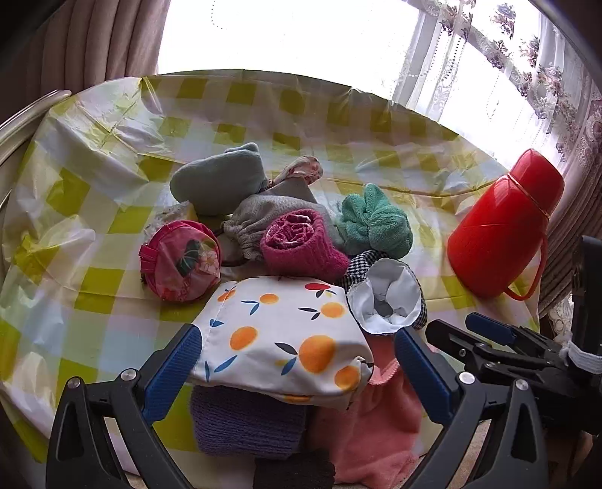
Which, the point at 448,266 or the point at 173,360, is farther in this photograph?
the point at 448,266

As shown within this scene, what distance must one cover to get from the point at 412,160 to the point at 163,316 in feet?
1.817

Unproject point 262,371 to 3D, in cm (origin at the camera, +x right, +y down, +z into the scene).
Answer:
(-1.6, 5.3, 9.9)

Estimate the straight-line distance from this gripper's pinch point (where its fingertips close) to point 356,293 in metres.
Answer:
0.058

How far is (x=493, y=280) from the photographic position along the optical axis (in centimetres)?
24.3

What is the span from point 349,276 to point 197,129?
38.7 cm

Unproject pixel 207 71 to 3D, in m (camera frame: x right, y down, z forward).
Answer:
(-0.191, -0.403, 0.347)

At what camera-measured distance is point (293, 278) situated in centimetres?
17.6

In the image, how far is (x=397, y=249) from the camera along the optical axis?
216mm

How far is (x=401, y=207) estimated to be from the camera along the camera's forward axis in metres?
0.386

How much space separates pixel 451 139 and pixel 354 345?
643 mm

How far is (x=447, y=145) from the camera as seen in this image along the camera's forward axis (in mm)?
463

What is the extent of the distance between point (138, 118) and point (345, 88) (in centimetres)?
44.1

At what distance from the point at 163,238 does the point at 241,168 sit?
109 mm

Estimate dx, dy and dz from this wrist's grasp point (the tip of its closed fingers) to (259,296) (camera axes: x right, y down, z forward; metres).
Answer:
(-0.024, -0.010, 0.019)

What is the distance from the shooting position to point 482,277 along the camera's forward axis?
25.3 cm

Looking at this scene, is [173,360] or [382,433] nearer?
[173,360]

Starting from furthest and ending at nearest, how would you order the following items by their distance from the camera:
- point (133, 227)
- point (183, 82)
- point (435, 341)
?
point (183, 82) → point (133, 227) → point (435, 341)

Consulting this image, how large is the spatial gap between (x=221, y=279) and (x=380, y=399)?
0.178 m

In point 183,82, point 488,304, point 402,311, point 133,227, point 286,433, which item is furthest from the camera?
point 183,82

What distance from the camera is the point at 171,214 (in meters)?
0.215

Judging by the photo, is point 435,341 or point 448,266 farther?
point 448,266

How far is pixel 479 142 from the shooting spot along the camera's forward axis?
0.554m

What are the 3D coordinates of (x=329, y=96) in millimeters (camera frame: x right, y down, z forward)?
(72, -364, 420)

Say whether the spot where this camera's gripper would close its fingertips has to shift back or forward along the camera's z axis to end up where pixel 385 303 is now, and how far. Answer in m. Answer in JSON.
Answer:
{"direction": "forward", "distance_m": 0.048}

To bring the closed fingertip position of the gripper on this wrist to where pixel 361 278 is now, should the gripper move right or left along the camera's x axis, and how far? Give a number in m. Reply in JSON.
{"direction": "right", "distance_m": 0.056}

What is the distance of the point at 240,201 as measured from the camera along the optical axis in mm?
247
